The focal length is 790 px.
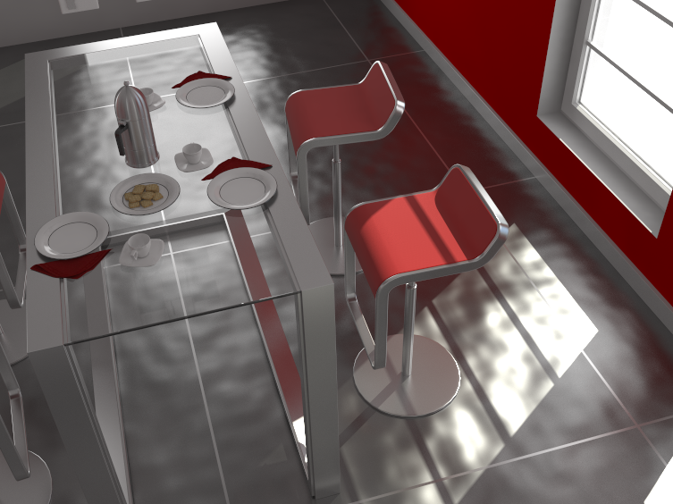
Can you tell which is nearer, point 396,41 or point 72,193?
point 72,193

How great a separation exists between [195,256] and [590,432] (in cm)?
164

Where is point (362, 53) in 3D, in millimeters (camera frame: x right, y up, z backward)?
(169, 1308, -5207)

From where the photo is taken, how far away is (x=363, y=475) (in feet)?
9.24

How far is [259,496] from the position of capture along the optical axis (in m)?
2.76

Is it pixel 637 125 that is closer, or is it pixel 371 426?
pixel 371 426

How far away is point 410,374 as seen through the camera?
314cm

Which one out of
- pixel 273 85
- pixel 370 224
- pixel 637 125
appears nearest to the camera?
pixel 370 224

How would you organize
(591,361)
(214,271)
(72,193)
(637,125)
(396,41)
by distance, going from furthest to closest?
1. (396,41)
2. (637,125)
3. (591,361)
4. (72,193)
5. (214,271)

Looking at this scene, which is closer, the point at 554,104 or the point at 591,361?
the point at 591,361

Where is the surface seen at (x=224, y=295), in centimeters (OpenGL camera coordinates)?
(-29, -11, -208)

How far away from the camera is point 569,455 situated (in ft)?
9.42

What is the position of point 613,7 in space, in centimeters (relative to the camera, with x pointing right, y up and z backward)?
(118, 104, -343)

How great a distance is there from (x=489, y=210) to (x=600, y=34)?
146 cm

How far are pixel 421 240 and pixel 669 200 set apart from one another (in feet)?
3.78

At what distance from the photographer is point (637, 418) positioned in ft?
9.80

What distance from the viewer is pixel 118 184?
8.01ft

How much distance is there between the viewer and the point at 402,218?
2.72 meters

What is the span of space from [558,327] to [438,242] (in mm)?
984

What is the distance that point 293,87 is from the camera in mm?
4895

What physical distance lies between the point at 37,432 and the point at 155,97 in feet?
4.41

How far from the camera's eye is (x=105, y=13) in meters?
5.52

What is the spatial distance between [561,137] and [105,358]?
2.34 meters
